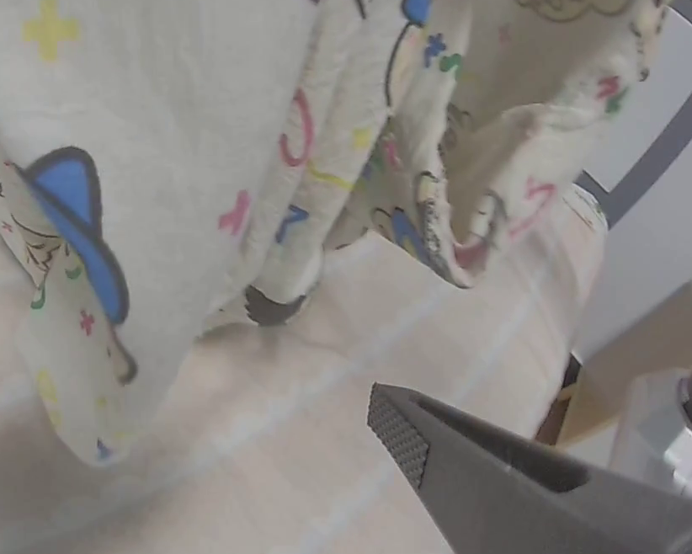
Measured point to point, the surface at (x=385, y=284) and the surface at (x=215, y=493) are 24.2 centimeters apart.
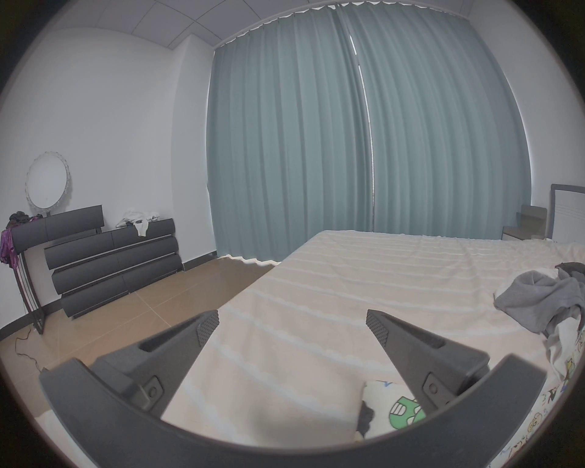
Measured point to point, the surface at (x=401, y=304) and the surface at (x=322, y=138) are 121.1 centimeters apart.
